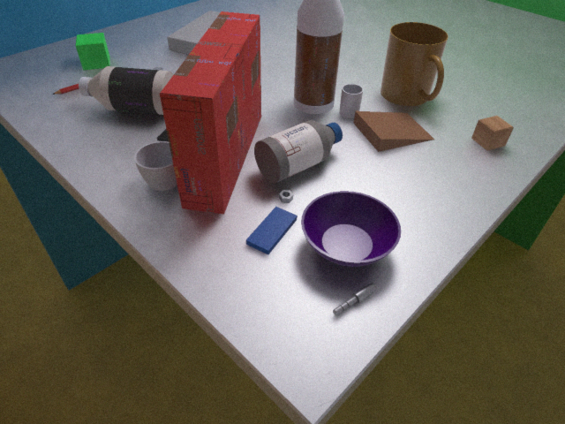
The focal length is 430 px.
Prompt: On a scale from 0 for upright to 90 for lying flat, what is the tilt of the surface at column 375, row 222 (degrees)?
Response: 40

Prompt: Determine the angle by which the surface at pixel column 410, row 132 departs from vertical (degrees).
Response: 77

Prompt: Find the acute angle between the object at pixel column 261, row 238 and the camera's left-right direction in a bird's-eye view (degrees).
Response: 59

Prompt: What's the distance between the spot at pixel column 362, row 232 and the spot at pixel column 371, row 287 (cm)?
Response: 8.6

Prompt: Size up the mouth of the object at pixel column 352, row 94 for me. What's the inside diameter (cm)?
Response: 3.1

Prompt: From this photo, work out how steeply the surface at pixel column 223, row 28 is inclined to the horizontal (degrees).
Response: 0

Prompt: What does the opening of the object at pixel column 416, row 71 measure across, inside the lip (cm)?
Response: 8.9

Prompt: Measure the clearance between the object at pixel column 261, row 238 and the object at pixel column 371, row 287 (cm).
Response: 10.2

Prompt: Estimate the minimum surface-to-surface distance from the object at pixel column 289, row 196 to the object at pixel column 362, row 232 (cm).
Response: 4.8

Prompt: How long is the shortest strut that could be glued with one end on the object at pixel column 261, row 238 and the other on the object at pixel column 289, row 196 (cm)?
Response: 1.6

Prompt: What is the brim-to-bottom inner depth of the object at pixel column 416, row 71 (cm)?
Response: 10.5

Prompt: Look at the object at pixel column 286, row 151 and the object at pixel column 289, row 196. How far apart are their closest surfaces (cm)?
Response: 1.3

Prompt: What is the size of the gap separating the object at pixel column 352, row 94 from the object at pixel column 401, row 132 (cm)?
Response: 1.4

